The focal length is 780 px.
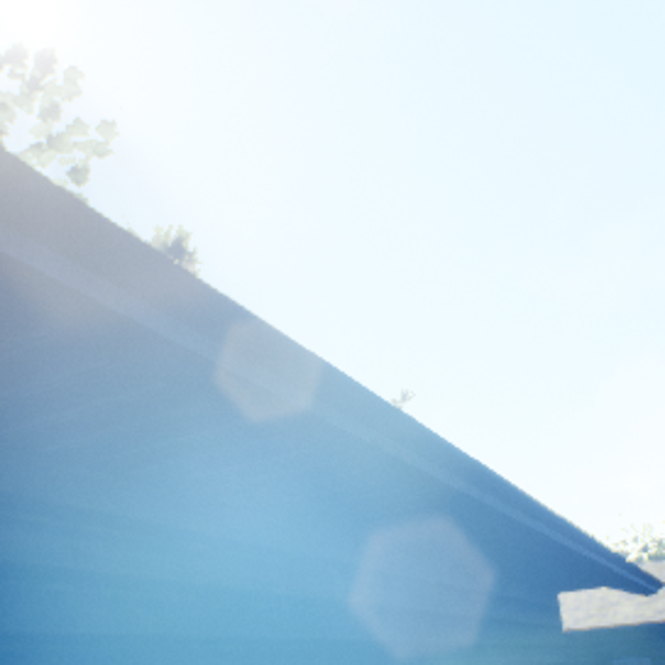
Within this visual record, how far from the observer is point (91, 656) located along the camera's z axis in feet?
9.55

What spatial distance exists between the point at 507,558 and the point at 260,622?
3.42 meters

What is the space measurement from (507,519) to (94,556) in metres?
2.34

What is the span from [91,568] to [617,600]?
22.9 m

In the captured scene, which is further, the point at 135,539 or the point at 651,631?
the point at 651,631

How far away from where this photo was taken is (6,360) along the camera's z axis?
2238mm

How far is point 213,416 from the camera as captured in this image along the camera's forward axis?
9.16 feet

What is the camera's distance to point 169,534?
11.6ft

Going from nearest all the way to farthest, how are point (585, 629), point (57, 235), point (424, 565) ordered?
point (57, 235) → point (424, 565) → point (585, 629)

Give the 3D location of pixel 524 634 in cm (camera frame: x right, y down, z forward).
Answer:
(215, 339, 833)

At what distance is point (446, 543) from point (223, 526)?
7.81 ft

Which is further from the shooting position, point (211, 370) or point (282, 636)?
point (282, 636)

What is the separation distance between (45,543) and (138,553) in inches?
20.3

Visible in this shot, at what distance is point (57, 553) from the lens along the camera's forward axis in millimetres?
2930

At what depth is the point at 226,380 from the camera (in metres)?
2.15

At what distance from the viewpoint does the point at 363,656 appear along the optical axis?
487 cm

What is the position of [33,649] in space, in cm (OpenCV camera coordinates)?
(-109, 115, 269)

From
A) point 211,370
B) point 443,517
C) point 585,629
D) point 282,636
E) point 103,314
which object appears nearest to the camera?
point 103,314

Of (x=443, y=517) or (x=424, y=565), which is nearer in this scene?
(x=443, y=517)

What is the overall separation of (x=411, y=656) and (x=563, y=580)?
3.93 metres

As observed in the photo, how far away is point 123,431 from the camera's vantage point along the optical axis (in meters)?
2.86

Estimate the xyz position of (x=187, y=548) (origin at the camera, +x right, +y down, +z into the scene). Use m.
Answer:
(-0.70, 1.04, 3.62)

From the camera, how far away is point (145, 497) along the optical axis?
348cm
